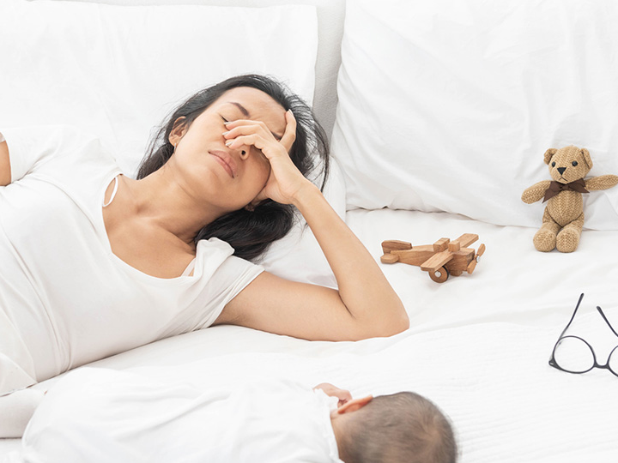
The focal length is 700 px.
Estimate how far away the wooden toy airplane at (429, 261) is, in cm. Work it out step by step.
Endpoints: (380, 260), (484, 251)
Physical size ≈ 24.3 cm
Size in pixels = √((484 − 380)² + (260 − 251)²) = 104 px
Distance from the camera = focal length × physical size / size in pixels = 700 × 24.3 / 104 = 163.6 cm
